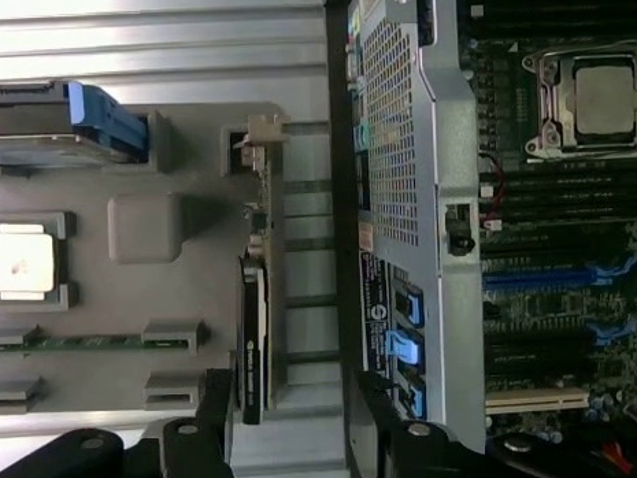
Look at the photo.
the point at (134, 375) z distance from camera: 36 centimetres
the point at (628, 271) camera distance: 38 centimetres
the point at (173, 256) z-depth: 23 centimetres
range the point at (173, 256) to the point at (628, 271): 31 centimetres
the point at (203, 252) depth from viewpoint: 37 centimetres
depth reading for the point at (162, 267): 36 centimetres
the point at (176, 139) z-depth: 35 centimetres
